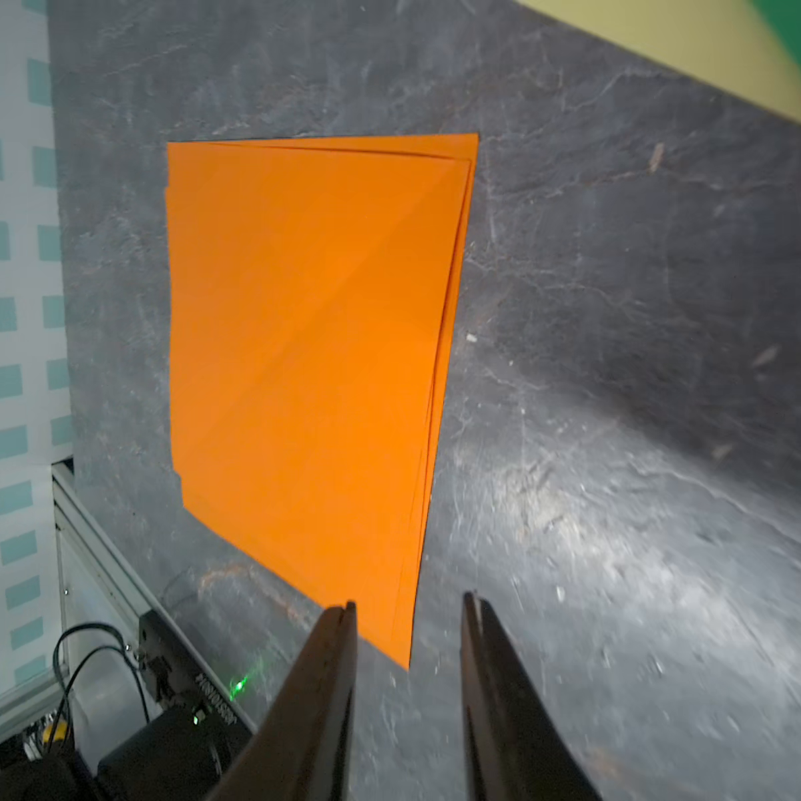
how to center the jaws on the yellow sheet at (707, 37)? left or right, up or down, how much
Right by 0.072 m, then up by 0.110 m.

Estimate the sideways and vertical offset of the orange paper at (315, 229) from the gripper's line of sight.
Left by 0.038 m, then up by 0.059 m.

how far ahead of the gripper tips is the yellow sheet at (707, 37) along its axis
0.069 m.

How far forward, along the gripper's axis, is the orange paper from the tips of the jaws?
0.137 m.

